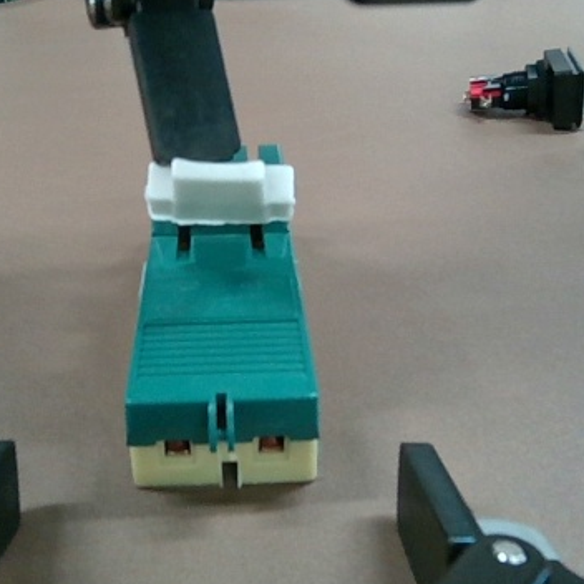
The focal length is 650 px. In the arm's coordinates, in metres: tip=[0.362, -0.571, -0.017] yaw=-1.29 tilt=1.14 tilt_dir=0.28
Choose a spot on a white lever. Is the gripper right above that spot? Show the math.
White lever: pixel (218, 188)
Spot straight below the gripper: (208, 481)
Offset right in the picture ≈ 0.002 m
Offset up in the picture ≈ 0.056 m
Picture right, in the arm's axes = (cos(yaw), sin(yaw)) = (cos(-1.29), sin(-1.29)) = (0.277, -0.961)
Picture up, in the arm's axes = (-sin(yaw), cos(yaw)) = (0.961, 0.277)
Move = offset right × picture right + offset up × picture up = 0.002 × (0.277, -0.961) + 0.056 × (0.961, 0.277) = (0.054, 0.014) m
Goal = tip + move = (0.362, -0.571) + (0.054, 0.014) = (0.416, -0.557) m
Distance to move = √(0.054² + 0.014²) = 0.056 m
Lined up (within 0.02 m)? 0.056 ≥ 0.02, so no
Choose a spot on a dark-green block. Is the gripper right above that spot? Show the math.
Dark-green block: pixel (218, 345)
Spot straight below the gripper: (208, 481)
Offset right in the picture ≈ 0.003 m
Offset up in the picture ≈ 0.011 m
Picture right, in the arm's axes = (cos(yaw), sin(yaw)) = (cos(-1.29), sin(-1.29)) = (0.277, -0.961)
Picture up, in the arm's axes = (-sin(yaw), cos(yaw)) = (0.961, 0.277)
Move = offset right × picture right + offset up × picture up = 0.003 × (0.277, -0.961) + 0.011 × (0.961, 0.277) = (0.011, 0.000) m
Goal = tip + move = (0.362, -0.571) + (0.011, 0.000) = (0.373, -0.571) m
Distance to move = √(0.011² + 0.000²) = 0.011 m
Lined up (within 0.02 m)? 0.011 < 0.02, so yes
